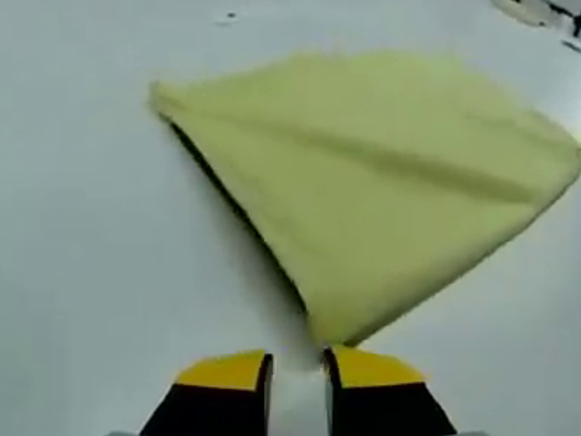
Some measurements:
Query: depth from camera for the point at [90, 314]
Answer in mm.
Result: 141 mm
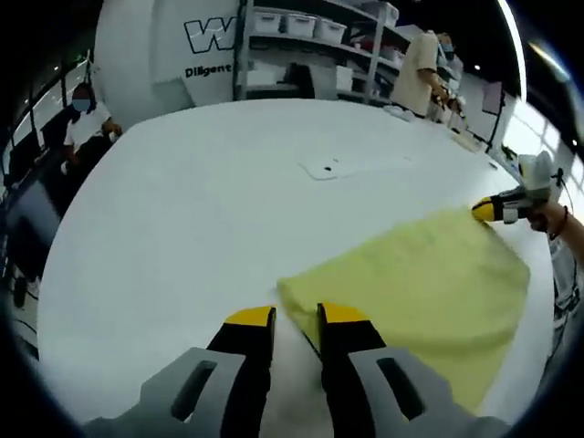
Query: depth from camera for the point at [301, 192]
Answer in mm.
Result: 233 mm
